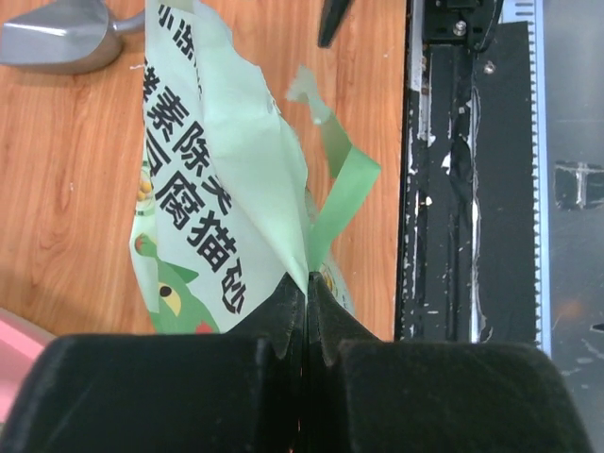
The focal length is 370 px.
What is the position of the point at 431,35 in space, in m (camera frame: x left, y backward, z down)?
(-0.128, -0.376, -0.200)

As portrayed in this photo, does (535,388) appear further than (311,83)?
No

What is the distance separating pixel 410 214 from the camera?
0.354 metres

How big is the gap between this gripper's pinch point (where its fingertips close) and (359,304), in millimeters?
209

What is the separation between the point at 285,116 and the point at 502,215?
0.769ft

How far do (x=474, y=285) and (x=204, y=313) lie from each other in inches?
9.68

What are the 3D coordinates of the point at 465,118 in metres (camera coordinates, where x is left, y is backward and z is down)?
(-0.156, -0.362, -0.110)

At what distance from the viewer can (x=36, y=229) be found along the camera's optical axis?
15.62 inches

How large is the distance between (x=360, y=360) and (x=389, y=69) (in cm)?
40.0

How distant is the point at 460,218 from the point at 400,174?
0.072 meters

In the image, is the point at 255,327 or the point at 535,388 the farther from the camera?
the point at 255,327

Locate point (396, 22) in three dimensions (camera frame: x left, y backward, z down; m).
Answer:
(-0.095, -0.390, -0.222)

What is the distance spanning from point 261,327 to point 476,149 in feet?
1.102

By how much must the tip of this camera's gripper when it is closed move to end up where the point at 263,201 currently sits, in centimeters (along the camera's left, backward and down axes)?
(1.5, 1.3, -2.9)

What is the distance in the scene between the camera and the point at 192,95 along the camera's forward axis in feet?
0.611

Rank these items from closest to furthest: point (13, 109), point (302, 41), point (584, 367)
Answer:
point (584, 367), point (302, 41), point (13, 109)

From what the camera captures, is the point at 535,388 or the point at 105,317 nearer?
the point at 535,388

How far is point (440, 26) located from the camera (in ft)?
1.233

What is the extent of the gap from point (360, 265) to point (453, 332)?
103 millimetres

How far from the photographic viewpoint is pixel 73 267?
38.4 centimetres

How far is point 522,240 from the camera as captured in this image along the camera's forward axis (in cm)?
33.6

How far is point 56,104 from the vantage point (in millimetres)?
421

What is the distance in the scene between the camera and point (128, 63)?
0.419 m

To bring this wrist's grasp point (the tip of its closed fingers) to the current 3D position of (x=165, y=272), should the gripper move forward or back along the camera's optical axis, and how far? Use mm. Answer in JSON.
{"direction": "forward", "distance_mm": 71}

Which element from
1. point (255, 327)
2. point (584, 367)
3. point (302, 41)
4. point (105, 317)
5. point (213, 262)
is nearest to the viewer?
point (255, 327)

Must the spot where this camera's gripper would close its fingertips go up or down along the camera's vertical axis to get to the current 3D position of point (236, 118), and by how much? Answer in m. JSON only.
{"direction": "up", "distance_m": 0.065}

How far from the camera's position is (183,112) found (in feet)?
0.629
